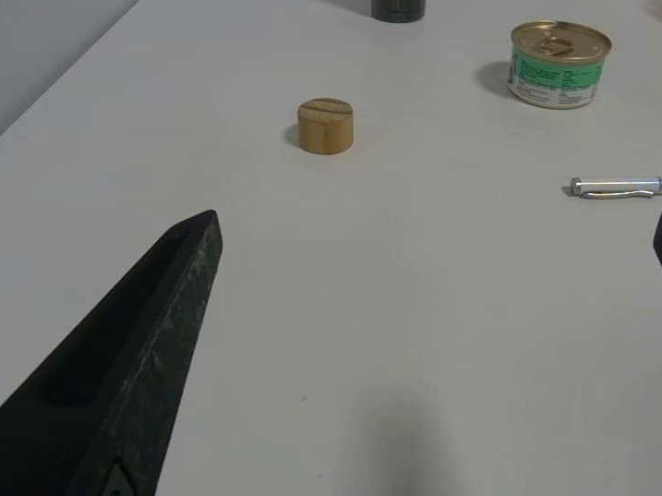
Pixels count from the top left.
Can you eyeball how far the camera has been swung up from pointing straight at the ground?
Approx. 49°
